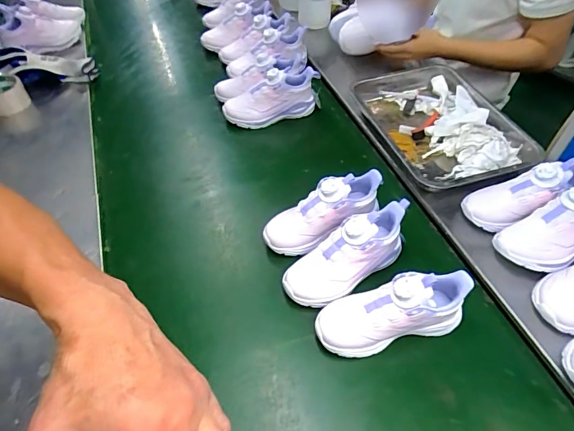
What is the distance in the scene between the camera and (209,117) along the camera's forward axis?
3.388 ft

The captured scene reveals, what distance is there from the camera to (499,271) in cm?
65.9

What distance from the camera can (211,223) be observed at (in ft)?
2.534

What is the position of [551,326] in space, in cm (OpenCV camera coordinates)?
(37.4, 15.7, 58.7)

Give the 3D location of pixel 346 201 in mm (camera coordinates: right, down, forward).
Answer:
(97, -22, 668)

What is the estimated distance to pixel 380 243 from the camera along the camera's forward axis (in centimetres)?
62.6

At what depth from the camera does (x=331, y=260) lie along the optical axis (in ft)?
2.054

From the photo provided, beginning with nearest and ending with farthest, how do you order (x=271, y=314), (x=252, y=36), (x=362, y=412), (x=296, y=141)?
(x=362, y=412) → (x=271, y=314) → (x=296, y=141) → (x=252, y=36)

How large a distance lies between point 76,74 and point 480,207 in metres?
1.031

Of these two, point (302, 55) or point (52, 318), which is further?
point (302, 55)

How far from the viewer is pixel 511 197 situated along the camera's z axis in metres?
0.671

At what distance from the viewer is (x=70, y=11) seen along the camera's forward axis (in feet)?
4.161

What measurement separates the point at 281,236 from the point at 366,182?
0.175 meters

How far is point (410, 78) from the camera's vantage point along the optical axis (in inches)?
36.52

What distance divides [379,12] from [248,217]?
2.974ft

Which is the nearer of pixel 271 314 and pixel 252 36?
pixel 271 314

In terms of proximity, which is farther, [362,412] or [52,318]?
[362,412]

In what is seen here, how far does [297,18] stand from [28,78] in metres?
0.770

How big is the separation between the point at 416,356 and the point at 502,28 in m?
0.762

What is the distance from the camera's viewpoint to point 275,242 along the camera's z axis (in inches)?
27.29

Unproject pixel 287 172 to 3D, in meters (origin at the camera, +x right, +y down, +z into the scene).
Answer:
(0.001, -0.091, 0.869)

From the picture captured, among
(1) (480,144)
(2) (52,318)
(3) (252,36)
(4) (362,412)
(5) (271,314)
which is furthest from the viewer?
(3) (252,36)

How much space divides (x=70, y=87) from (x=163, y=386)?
1.043 m
